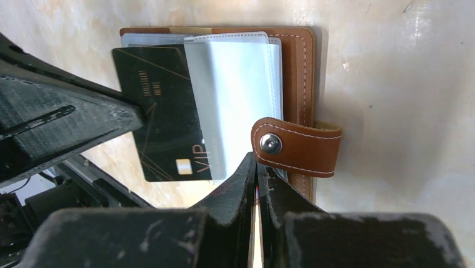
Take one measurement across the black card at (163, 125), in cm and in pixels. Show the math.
Actual size ≈ 8.5 cm
Edges: (147, 46), (175, 180)
Size in pixels = sqrt((175 - 147)^2 + (180 - 46)^2) = 137 px
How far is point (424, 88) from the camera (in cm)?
9.5
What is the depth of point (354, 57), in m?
0.107
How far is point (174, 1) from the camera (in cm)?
16.3
